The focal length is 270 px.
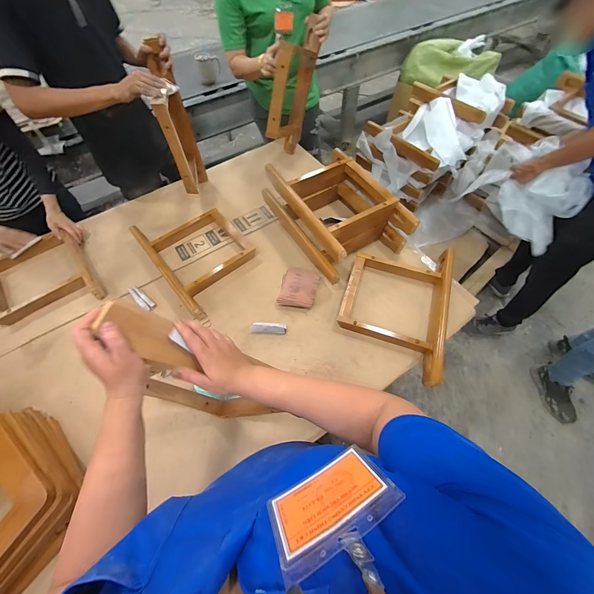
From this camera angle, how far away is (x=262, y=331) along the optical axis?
88.4 centimetres

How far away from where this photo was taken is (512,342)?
4.912 feet

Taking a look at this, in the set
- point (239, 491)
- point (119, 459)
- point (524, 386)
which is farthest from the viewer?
point (524, 386)

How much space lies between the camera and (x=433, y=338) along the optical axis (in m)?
0.819

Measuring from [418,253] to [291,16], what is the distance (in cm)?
104.2

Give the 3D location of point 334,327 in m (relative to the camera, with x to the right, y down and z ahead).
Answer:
(0.124, 0.100, 0.892)

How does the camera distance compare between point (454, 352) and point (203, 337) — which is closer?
point (203, 337)

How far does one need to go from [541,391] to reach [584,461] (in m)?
0.300

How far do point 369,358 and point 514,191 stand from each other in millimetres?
1000

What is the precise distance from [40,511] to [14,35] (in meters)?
1.214

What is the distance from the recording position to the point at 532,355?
145.3 centimetres

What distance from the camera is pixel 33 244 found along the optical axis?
1.072m

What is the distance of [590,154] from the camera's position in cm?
92.1

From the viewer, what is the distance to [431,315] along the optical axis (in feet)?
2.919

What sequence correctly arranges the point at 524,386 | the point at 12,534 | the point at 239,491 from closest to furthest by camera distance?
1. the point at 239,491
2. the point at 12,534
3. the point at 524,386

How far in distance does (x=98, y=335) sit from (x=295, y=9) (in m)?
1.416

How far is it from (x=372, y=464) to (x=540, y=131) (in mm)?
1910

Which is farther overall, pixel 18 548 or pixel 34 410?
pixel 34 410

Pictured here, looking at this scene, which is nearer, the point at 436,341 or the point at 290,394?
the point at 290,394

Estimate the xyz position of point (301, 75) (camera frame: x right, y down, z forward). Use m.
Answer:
(0.020, -0.950, 1.172)

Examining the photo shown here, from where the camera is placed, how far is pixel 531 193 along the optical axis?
3.577ft

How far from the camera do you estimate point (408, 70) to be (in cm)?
204.3

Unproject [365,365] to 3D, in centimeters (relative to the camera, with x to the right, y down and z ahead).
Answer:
(20.6, 20.6, 82.8)
